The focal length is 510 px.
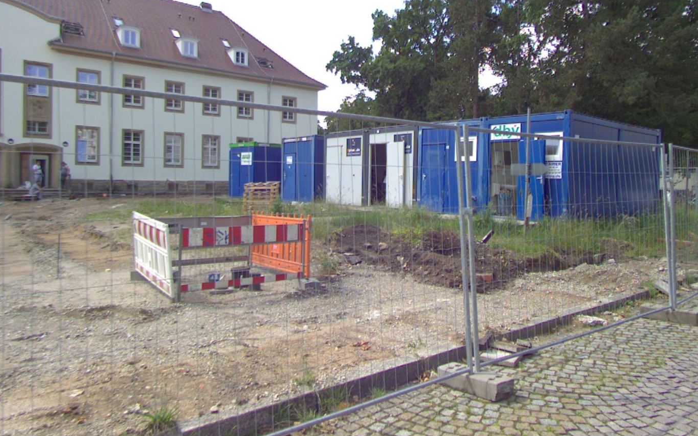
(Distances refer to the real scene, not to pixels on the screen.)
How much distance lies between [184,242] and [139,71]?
32.6m

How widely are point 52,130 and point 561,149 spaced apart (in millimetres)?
31523

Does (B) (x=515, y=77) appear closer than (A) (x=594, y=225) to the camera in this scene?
No

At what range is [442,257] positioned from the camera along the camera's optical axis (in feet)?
30.0

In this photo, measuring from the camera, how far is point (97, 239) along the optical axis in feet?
47.1

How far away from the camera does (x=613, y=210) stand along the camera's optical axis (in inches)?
554

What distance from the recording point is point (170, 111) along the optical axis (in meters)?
36.7

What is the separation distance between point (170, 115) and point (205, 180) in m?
5.38

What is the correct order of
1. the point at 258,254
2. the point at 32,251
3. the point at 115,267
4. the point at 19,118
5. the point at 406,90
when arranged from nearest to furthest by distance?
the point at 258,254
the point at 115,267
the point at 32,251
the point at 19,118
the point at 406,90

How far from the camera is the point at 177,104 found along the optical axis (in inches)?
1468

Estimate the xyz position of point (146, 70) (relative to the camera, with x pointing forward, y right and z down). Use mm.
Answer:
(35435, -14570, -10230)

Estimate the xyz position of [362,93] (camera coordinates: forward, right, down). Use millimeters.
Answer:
(67639, 1820, -16247)

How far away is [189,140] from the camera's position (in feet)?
124

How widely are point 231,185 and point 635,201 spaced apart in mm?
18377

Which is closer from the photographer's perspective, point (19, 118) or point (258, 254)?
point (258, 254)

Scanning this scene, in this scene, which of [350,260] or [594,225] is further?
[594,225]

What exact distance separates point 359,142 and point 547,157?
7208 mm

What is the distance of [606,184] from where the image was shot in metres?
13.7

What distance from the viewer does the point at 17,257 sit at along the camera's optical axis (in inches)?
435

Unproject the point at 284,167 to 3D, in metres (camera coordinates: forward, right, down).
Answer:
(22.18, -2.83, -2.15)

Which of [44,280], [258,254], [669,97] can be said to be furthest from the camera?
[669,97]

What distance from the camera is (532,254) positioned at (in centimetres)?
946

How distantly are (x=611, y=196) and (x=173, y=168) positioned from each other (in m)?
31.6
